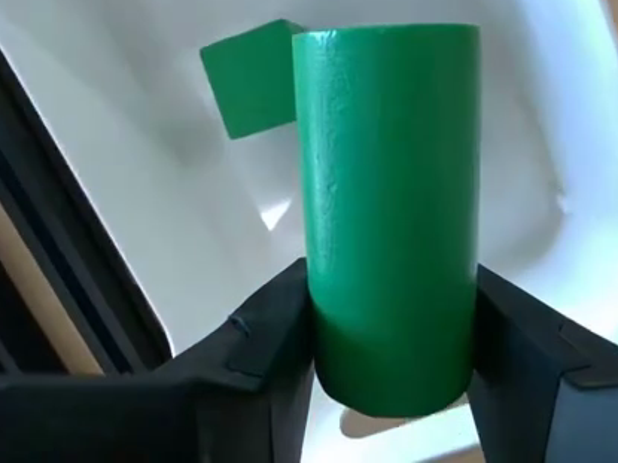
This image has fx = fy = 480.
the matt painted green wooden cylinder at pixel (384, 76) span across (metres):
0.028
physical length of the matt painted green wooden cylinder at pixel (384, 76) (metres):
0.064
